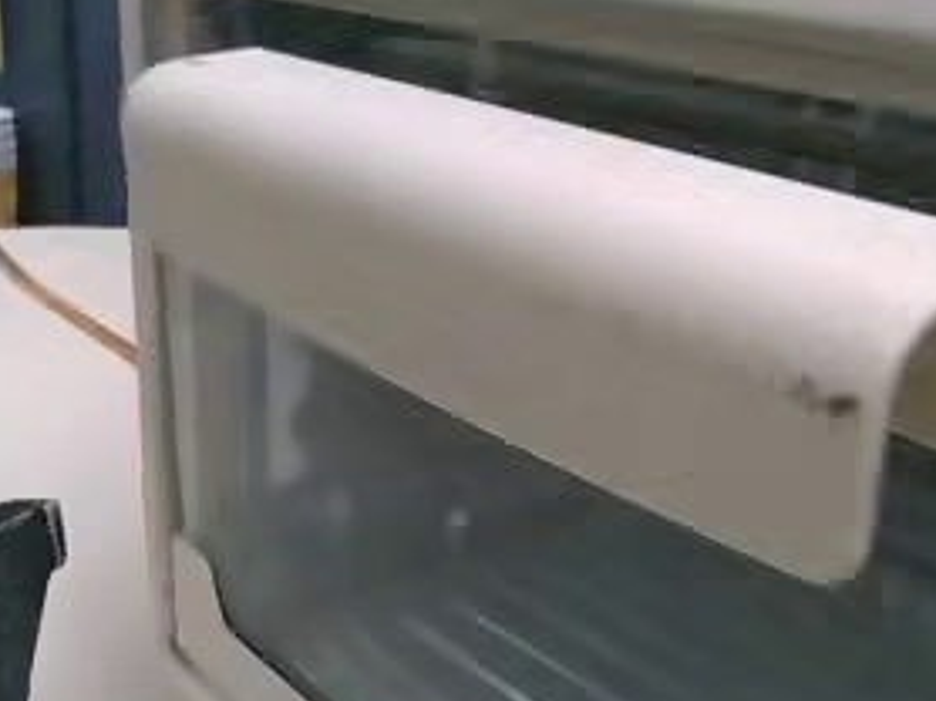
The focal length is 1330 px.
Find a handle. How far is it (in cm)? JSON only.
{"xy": [584, 288], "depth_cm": 12.5}
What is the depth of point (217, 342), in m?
0.253
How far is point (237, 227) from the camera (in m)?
0.179
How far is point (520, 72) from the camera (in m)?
0.206
